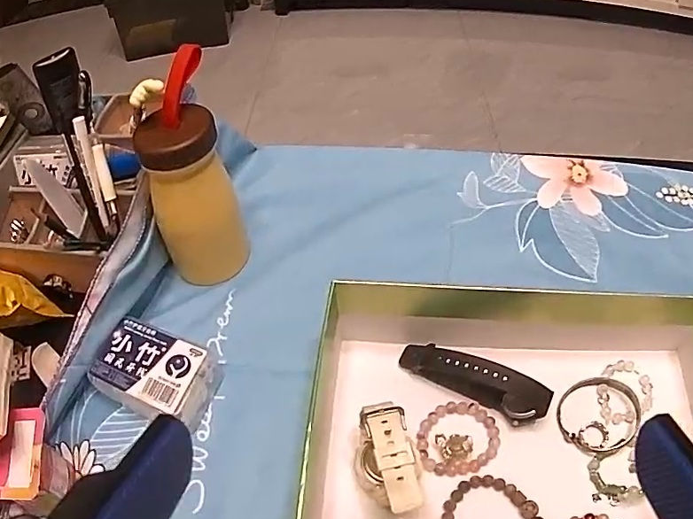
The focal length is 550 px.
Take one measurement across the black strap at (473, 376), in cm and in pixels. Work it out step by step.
Physical span ~ 11.0 cm
Edge pixels: (409, 344), (546, 413)
Span in pixels = sqrt((546 - 409)**2 + (413 - 344)**2) = 153 px
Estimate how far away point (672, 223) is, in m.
0.507
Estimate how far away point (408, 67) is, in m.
1.520
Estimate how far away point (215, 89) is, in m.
1.417
